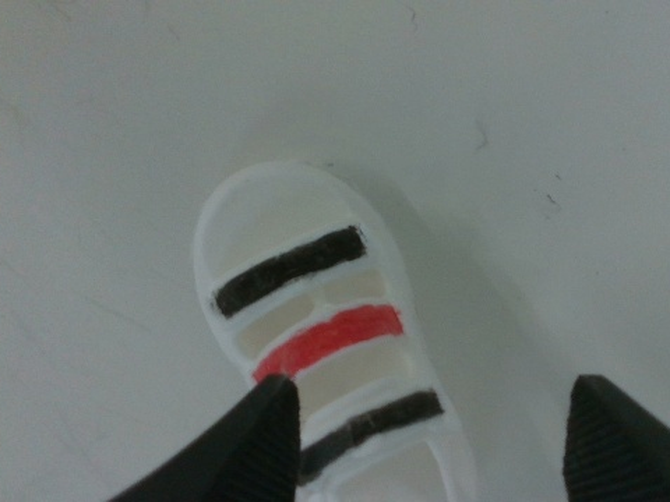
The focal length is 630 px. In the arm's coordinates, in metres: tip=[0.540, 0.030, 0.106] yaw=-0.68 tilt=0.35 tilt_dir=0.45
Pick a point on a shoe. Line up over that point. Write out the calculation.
Shoe: at (323, 335)
Going straight down, the gripper lands at: (390, 348)
Gap right in the image ≈ -0.020 m
Gap up in the image ≈ 0.006 m
Image right, in the arm's axes = (cos(yaw), sin(yaw)) = (cos(-0.68), sin(-0.68)) = (0.778, -0.629)
Image up, in the arm's axes = (-sin(yaw), cos(yaw)) = (0.629, 0.778)
Move = gap right × image right + gap up × image up = -0.020 × (0.778, -0.629) + 0.006 × (0.629, 0.778) = (-0.012, 0.017) m
Goal = tip + move = (0.540, 0.030) + (-0.012, 0.017) = (0.528, 0.047) m
Distance to move = √((-0.012)² + 0.017²) = 0.021 m
Already lined up (within 0.02 m)? 0.021 ≥ 0.02, so no
